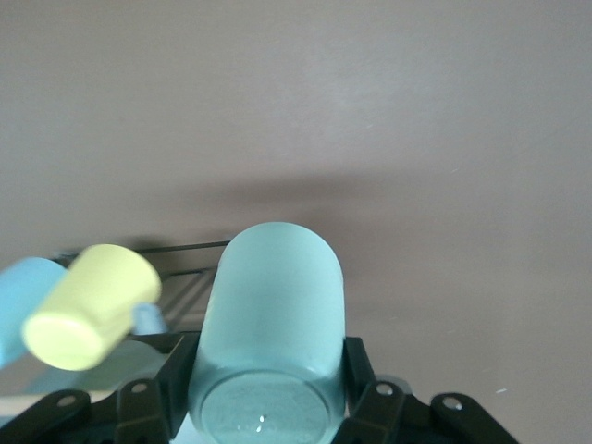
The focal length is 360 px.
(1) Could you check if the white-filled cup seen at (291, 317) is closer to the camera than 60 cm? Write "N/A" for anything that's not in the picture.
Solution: N/A
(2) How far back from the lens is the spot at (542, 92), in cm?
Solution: Approximately 34.1 cm
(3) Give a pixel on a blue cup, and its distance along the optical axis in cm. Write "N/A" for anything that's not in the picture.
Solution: (24, 302), 28.9 cm
